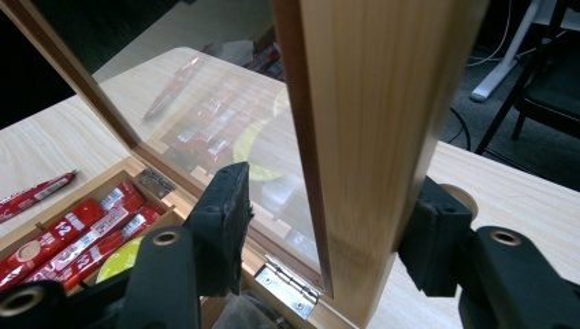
how far past point <445, 263> is point <89, 161>, depth-wise
(in centimetres) Reply in plain English.
Around 29.8 cm deeper.
how far past point <89, 195> is point <536, 139>, depth-wise
(in centimetres) Reply in plain English.
Around 101.4 cm deeper.
whether point <437, 289> is farther from the viewer than point <45, 214>
True or false?
False.
Depth of point <411, 314> from the viewer? (in centimetres) Reply in plain English.
About 22.7 cm from the camera.
